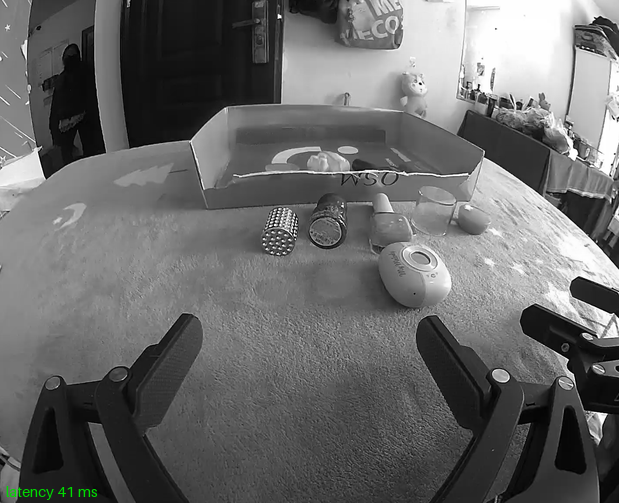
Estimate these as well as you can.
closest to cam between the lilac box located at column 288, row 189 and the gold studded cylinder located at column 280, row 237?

The gold studded cylinder

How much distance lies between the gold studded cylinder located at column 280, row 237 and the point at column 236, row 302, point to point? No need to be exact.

6cm

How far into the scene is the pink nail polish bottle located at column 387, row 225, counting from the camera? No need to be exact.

20cm

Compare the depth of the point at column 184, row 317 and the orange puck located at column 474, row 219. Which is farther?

The orange puck located at column 474, row 219

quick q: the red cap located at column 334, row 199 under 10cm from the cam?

No

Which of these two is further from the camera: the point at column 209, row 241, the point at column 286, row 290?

The point at column 209, row 241

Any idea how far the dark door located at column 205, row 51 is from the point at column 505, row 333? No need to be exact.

117cm

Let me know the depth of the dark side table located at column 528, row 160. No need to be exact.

88cm

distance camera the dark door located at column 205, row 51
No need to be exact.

77cm

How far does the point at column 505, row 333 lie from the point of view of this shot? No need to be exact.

14cm

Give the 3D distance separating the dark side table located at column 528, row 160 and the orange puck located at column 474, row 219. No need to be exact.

114cm

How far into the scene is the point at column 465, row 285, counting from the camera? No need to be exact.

18cm

